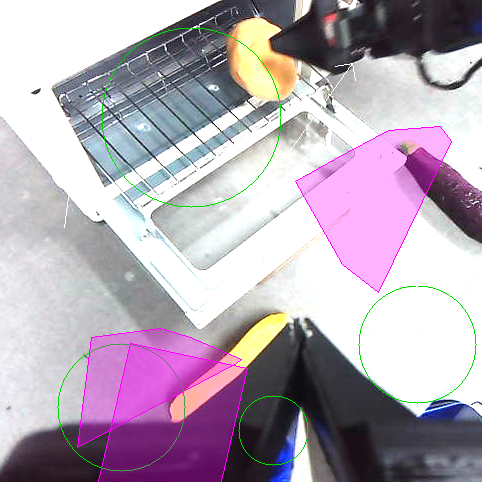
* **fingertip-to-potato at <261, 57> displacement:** 1.5 inches to the left, 3.3 inches up, 14.5 inches forward
